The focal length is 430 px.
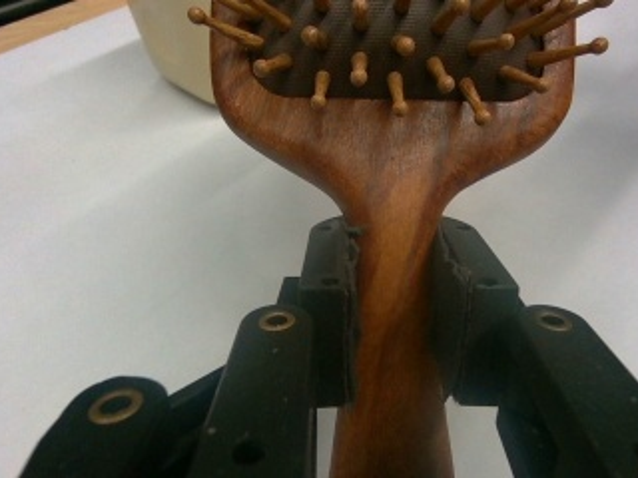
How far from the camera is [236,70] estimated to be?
0.272 feet

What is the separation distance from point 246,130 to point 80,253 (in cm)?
16.6

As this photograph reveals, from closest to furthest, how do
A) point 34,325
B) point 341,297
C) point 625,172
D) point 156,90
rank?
point 341,297, point 34,325, point 625,172, point 156,90

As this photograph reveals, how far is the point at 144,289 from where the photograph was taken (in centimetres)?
19.8

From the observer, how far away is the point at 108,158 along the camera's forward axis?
0.256m

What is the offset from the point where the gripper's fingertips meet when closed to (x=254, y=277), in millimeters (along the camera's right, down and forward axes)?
(-47, 15, 88)

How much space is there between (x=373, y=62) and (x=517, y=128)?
0.030 m

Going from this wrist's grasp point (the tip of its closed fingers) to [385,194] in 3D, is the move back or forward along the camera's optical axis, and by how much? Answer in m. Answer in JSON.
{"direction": "back", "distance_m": 0.029}

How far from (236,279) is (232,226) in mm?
32

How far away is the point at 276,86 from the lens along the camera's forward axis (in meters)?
0.082

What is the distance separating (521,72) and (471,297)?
0.139ft

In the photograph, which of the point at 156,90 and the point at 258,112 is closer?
the point at 258,112

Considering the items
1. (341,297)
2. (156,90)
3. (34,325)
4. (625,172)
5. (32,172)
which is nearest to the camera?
(341,297)

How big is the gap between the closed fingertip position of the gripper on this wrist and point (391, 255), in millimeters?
28

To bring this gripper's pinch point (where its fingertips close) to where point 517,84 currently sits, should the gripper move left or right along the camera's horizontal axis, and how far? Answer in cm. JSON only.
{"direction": "right", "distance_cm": 1.9}

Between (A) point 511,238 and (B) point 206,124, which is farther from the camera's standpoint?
(B) point 206,124

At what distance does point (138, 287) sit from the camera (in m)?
0.199

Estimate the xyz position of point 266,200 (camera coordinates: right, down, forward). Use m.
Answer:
(-0.027, -0.020, 0.228)

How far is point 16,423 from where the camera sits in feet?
0.542

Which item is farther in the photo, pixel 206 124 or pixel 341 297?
pixel 206 124

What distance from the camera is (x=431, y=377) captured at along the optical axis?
8.3 centimetres

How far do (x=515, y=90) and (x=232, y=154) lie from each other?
0.640ft

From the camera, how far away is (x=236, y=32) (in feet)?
0.258

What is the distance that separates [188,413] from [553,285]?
0.568 ft

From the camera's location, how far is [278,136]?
8.2 centimetres

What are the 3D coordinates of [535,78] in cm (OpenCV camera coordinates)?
(3.9, -2.9, 7.5)

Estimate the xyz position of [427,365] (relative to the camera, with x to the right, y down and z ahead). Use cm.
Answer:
(2.1, 2.5, 8.3)
